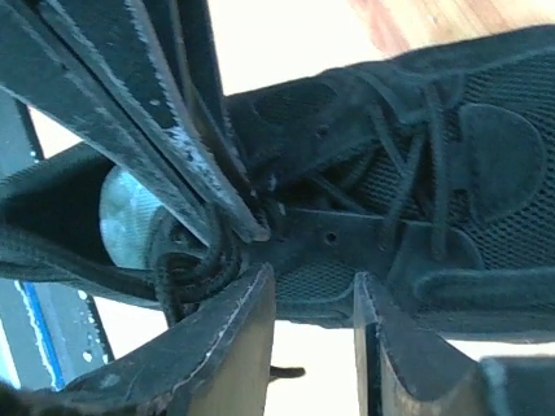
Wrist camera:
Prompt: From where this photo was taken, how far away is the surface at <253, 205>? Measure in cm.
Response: around 15.4 centimeters

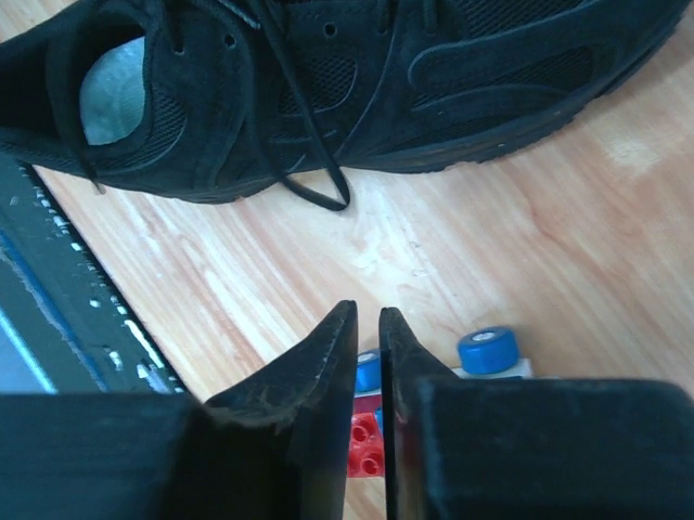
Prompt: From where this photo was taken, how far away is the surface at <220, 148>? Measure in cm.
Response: around 17.3 centimeters

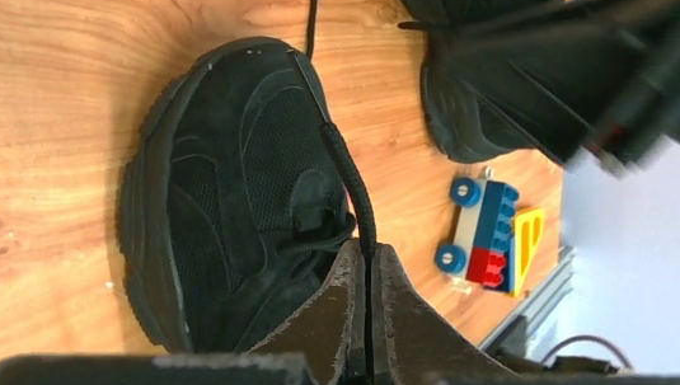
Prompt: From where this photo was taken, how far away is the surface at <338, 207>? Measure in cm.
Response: around 27.4 centimeters

